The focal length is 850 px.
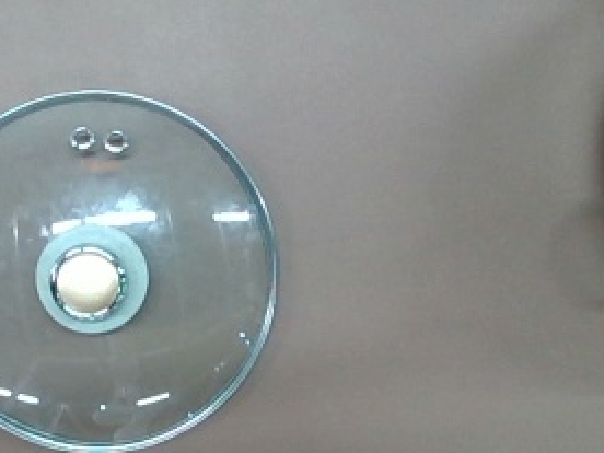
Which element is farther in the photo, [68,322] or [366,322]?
[366,322]

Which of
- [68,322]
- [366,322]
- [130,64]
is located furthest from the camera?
[366,322]

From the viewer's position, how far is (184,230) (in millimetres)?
555

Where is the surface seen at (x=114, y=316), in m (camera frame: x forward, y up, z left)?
(0.509, -0.055, 0.115)

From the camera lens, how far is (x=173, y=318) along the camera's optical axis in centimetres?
55.6

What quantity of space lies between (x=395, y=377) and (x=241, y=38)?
0.247m

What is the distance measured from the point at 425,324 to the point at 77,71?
0.934 feet

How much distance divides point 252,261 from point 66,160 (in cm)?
13.9

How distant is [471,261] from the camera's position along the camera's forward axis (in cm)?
58.9

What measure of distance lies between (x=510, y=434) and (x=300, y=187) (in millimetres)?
223

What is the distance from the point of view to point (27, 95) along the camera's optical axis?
0.533 meters

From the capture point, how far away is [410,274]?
1.911ft

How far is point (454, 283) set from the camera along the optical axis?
1.928 feet

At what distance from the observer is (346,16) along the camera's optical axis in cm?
56.7

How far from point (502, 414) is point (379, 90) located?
0.768 feet

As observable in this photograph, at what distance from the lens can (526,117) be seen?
0.590m

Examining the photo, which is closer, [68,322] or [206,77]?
[68,322]

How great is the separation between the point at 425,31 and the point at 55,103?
24.4cm

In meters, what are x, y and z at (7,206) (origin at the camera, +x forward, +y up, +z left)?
(0.534, 0.013, 0.192)

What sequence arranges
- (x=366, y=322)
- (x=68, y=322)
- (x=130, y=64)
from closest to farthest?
(x=68, y=322)
(x=130, y=64)
(x=366, y=322)

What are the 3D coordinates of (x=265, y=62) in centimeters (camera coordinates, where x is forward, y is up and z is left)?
(55.9, 10.6, 2.5)

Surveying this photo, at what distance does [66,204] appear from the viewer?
1.772 feet
